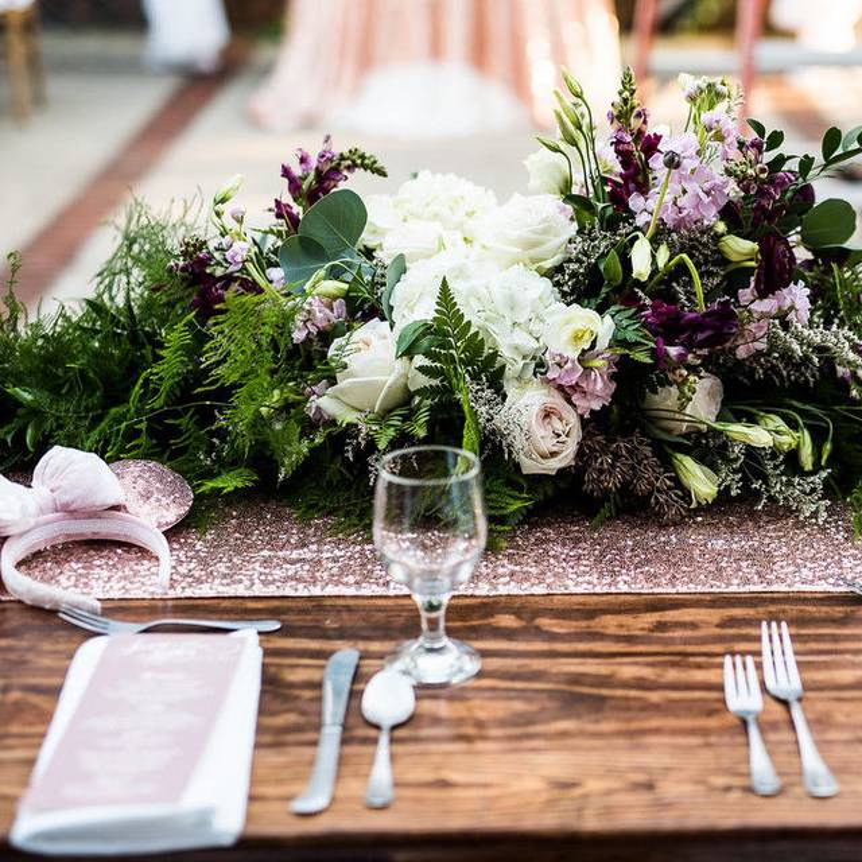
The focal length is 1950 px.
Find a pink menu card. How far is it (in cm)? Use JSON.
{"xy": [139, 723], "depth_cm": 123.5}
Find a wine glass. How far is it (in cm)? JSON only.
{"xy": [430, 548], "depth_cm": 126.0}
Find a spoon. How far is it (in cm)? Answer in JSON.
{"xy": [385, 717], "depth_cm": 125.9}
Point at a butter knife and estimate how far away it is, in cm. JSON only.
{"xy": [329, 733], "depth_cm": 124.5}
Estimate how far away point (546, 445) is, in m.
1.49
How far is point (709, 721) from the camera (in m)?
1.27
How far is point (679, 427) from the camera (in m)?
1.55
